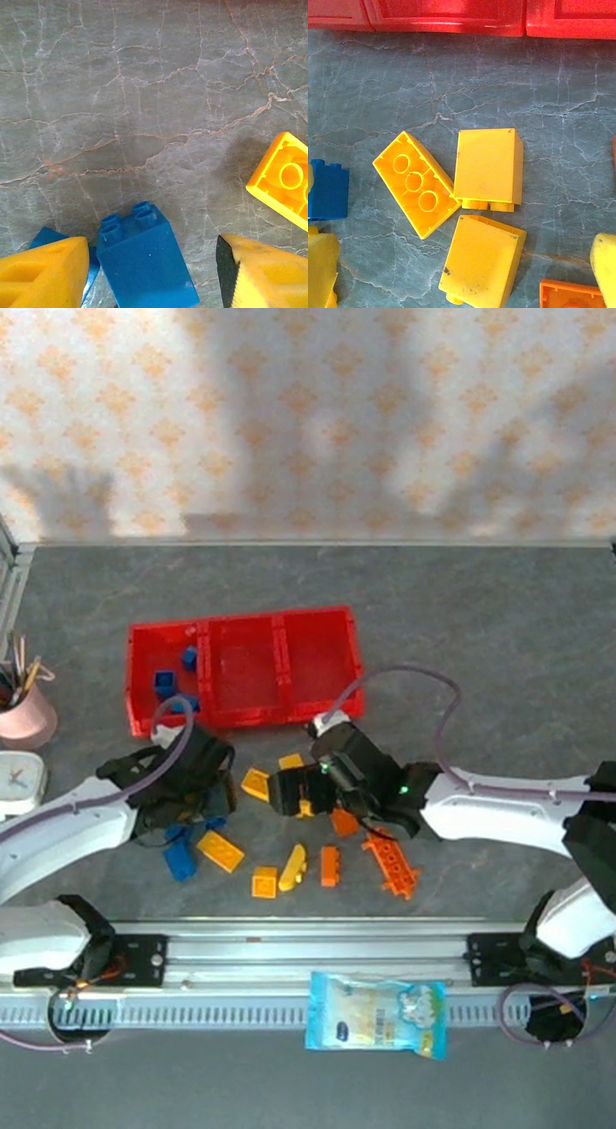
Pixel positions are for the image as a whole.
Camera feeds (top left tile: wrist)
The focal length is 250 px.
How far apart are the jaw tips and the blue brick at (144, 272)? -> Measured at the fingertips, my distance to the blue brick at (144, 272) is 0.014 m.
